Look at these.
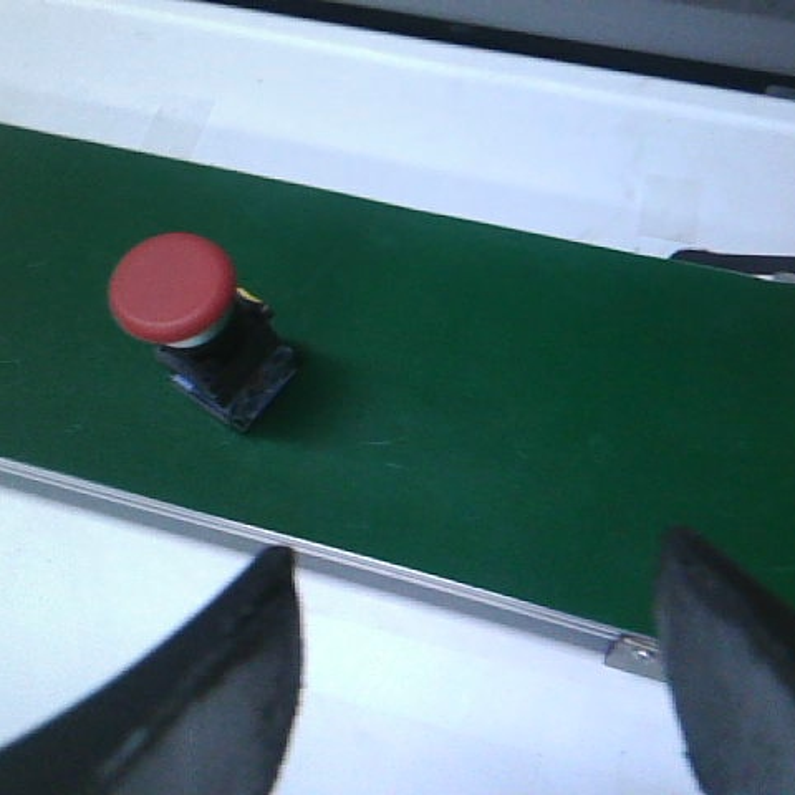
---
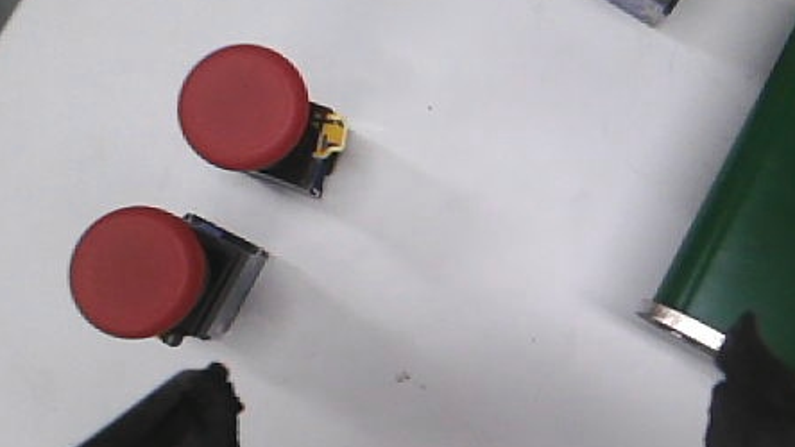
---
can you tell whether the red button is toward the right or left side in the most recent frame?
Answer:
left
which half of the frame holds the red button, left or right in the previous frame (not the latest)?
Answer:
left
